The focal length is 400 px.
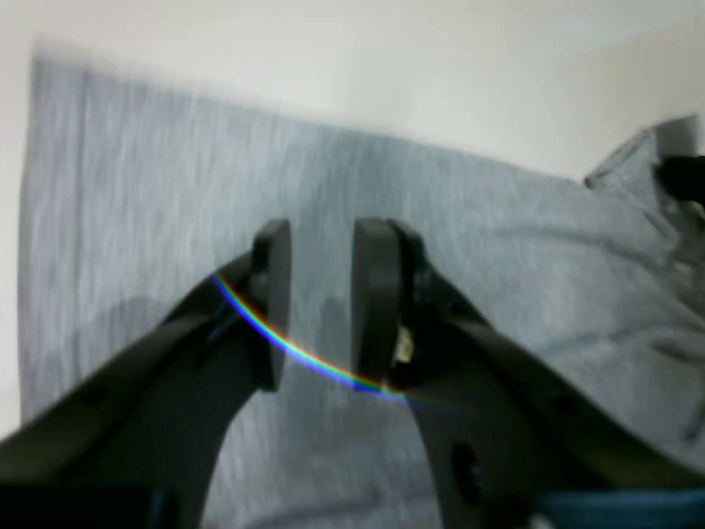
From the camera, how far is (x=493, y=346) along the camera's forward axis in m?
0.074

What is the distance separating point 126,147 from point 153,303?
0.069m

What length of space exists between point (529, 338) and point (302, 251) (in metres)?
0.175

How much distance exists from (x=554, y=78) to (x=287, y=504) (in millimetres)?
356

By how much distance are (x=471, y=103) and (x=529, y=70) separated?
2.93 inches

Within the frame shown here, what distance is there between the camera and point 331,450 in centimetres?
21.2

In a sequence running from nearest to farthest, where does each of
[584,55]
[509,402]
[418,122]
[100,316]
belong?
1. [509,402]
2. [100,316]
3. [418,122]
4. [584,55]

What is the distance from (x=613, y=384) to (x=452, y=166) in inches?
8.14

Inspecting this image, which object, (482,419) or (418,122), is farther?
(418,122)

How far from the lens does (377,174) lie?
0.769 feet

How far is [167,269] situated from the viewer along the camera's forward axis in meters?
0.176

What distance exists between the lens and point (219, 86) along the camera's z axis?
19.6 cm

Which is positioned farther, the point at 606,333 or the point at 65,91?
the point at 606,333

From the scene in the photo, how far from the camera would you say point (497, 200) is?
279 millimetres

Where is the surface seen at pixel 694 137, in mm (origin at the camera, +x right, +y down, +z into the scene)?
(354, -131, 423)

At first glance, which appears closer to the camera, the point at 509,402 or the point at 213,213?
the point at 509,402

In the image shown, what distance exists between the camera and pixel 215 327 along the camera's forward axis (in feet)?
0.261

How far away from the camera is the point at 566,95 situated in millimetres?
330

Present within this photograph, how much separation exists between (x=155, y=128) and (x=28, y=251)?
73mm

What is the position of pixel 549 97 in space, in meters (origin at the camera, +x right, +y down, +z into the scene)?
(0.154, -0.131, 0.319)

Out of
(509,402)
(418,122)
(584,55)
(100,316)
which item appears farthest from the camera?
(584,55)

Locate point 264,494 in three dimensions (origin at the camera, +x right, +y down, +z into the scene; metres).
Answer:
(-0.043, 0.113, 0.193)

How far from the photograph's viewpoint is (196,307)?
0.084 meters
